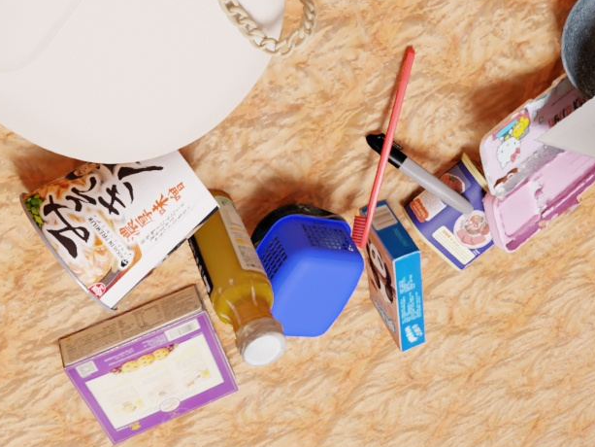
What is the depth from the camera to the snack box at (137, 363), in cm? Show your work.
Edge pixels: (78, 393), (216, 335)
Physical span across the line of sight ≈ 15.5 cm
Span in the image = √((216 − 78)² + (393 − 335)²) = 150 px
Focal length ≈ 890 px
Distance = focal length × physical span ÷ span in the image = 890 × 15.5 ÷ 150 = 92.0 cm
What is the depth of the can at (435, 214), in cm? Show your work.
Edge pixels: (423, 189), (480, 255)
Physical span across the line of sight ≈ 9.6 cm
Span in the image = √((480 − 423)² + (255 − 189)²) = 87 px
Distance = focal length × physical span ÷ span in the image = 890 × 9.6 ÷ 87 = 98.2 cm
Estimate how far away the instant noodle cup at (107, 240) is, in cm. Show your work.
Edge pixels: (60, 263), (183, 157)
Physical span across the line of sight ≈ 13.7 cm
Span in the image = √((183 − 60)² + (263 − 157)²) = 162 px
Distance = focal length × physical span ÷ span in the image = 890 × 13.7 ÷ 162 = 75.3 cm
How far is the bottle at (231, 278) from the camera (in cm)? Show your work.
Edge pixels: (212, 192), (282, 355)
Physical span across the line of sight ≈ 15.7 cm
Span in the image = √((282 − 212)² + (355 − 192)²) = 177 px
Distance = focal length × physical span ÷ span in the image = 890 × 15.7 ÷ 177 = 78.9 cm
